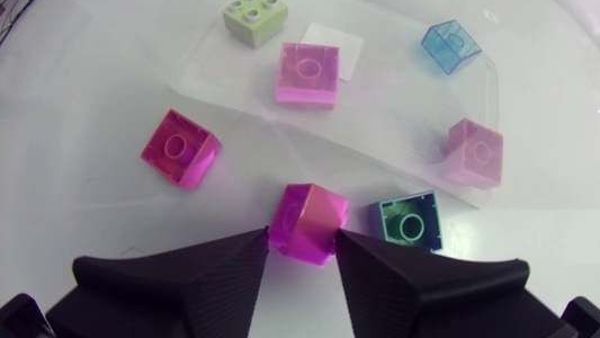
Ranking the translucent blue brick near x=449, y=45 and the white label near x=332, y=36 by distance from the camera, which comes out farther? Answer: the white label
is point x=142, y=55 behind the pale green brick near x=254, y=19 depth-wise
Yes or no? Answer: yes
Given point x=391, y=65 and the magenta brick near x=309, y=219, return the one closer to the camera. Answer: the magenta brick near x=309, y=219
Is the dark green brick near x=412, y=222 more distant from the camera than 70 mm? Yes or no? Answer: yes
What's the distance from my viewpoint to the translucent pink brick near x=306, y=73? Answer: 128 mm
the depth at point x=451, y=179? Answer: 135 mm
